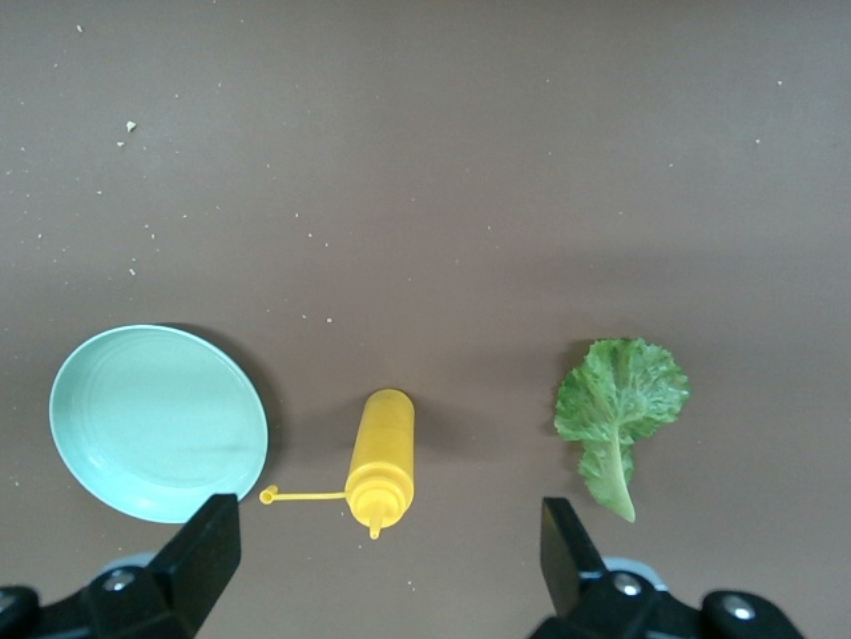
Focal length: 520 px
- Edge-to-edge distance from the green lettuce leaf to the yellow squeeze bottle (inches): 5.1
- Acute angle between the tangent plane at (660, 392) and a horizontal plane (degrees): 22
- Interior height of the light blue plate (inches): 0.8
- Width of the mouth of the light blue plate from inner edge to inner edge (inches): 7.3
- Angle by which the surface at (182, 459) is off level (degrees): 1
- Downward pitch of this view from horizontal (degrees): 75
